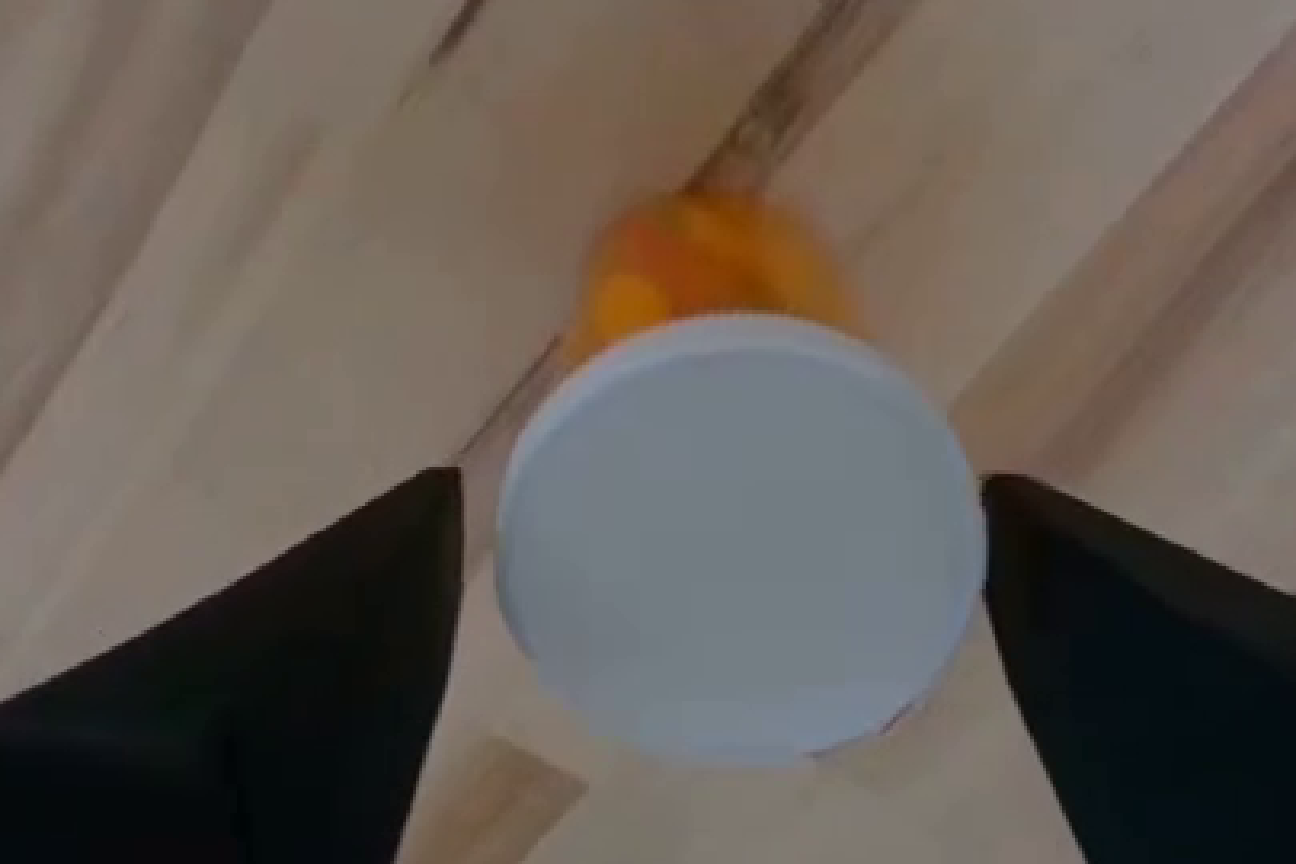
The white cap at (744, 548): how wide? 4.3 cm
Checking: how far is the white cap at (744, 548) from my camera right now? 9.3 cm
